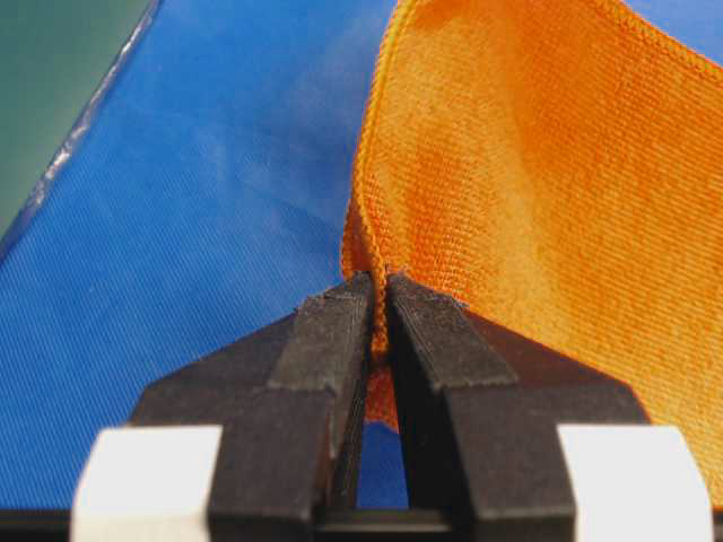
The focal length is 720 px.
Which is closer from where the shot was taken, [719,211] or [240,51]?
[719,211]

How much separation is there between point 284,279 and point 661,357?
0.400 ft

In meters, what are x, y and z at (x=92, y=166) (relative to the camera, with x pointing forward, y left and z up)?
(0.273, 0.098, 0.038)

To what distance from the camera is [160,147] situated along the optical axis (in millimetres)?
277

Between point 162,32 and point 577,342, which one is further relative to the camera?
point 162,32

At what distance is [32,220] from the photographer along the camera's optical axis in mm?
264

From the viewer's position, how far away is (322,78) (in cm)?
27.8

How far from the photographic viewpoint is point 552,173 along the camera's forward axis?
0.743 ft

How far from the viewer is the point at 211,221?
0.26 m

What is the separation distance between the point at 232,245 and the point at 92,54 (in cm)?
11.2

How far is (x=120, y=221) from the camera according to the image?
0.26 metres

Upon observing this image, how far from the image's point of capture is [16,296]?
0.25m

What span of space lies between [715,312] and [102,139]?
22.6 centimetres

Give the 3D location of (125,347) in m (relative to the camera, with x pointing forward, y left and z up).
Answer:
(0.239, 0.074, -0.027)

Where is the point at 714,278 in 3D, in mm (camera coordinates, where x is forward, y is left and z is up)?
(220, -113, -4)

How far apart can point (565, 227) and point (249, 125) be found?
124 millimetres

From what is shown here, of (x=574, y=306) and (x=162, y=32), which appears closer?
(x=574, y=306)

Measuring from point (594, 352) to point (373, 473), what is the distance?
0.247ft

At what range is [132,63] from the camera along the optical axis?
11.63 inches

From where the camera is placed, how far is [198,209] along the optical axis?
0.26 metres

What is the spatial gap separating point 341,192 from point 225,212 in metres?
0.04
